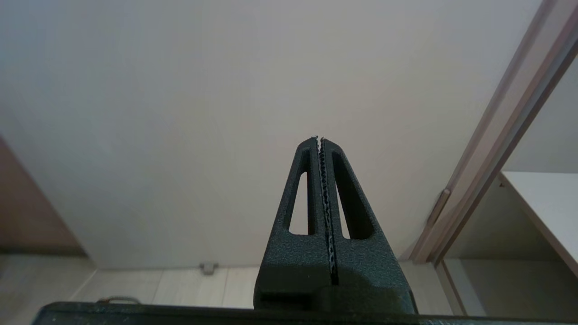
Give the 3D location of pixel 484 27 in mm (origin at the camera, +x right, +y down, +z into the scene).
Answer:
(306, -214, 446)

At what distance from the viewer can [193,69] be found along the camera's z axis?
482mm

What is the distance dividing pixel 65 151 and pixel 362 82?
0.601 metres

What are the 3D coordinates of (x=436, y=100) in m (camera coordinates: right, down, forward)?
(0.271, -0.117, 0.530)

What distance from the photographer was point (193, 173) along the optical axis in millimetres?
629

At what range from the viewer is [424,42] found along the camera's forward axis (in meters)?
0.460

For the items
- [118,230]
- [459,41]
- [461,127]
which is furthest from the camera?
[118,230]

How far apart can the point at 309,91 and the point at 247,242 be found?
0.470 metres

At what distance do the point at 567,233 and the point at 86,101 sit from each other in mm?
900

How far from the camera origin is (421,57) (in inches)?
18.74

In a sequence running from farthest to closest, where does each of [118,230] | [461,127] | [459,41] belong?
[118,230] → [461,127] → [459,41]

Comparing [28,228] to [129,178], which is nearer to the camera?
[129,178]

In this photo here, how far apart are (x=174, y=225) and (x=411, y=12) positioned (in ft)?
2.257

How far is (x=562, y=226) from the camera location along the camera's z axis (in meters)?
0.528

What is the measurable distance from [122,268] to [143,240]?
178mm

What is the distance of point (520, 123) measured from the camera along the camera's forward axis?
54.8 cm

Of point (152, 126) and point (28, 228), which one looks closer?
point (152, 126)

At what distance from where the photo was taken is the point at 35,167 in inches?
23.96

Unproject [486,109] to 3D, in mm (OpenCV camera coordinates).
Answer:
(376, -106, 546)

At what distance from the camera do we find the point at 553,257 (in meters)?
0.812

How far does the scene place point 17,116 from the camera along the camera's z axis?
20.88 inches

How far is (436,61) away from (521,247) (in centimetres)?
63.9

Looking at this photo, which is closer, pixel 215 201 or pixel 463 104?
pixel 463 104
